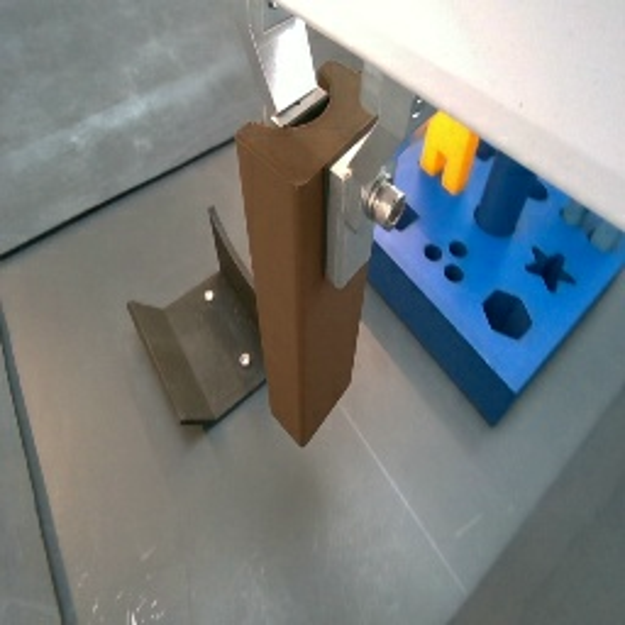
Operator: For my depth test, please say which of the spot at 147,416 and the spot at 135,533 is the farther object.
Robot: The spot at 147,416
Operator: If you stretched a string from the spot at 269,499 straight to the spot at 147,416, how long would it be?
Robot: 13.1 centimetres
Operator: Does the camera see the spot at 394,264 at a greater distance than the spot at 220,25? Answer yes or no.
Robot: No
Operator: How do the spot at 377,528 and the spot at 62,177 compare, which is closer to the camera?
Robot: The spot at 377,528
Operator: Quick one: depth of the spot at 269,499?
Robot: 32.0 centimetres
Operator: What distance is there between the spot at 62,177 and the spot at 394,264?
Robot: 41.4 centimetres
